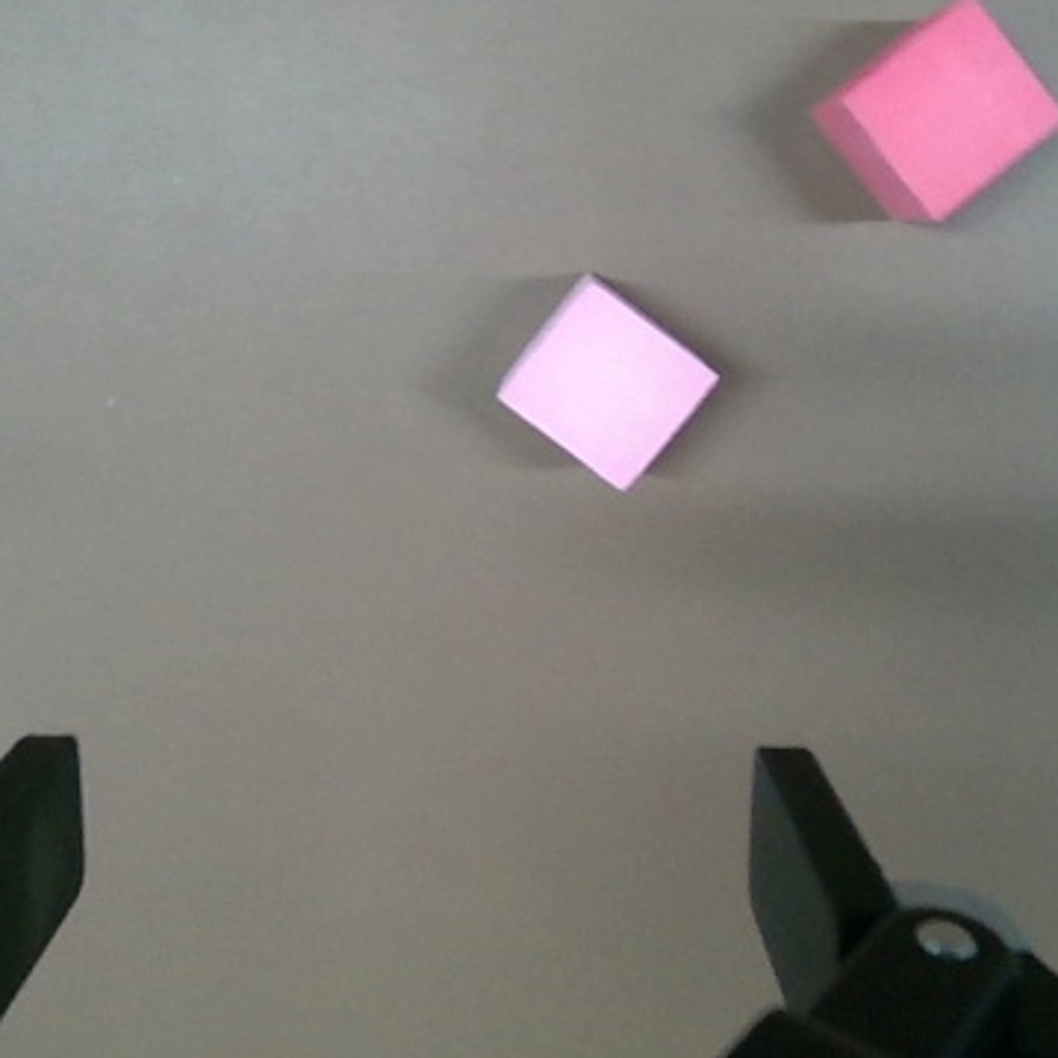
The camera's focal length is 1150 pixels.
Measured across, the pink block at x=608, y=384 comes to 7 cm.
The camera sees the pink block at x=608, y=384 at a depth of 45 cm.
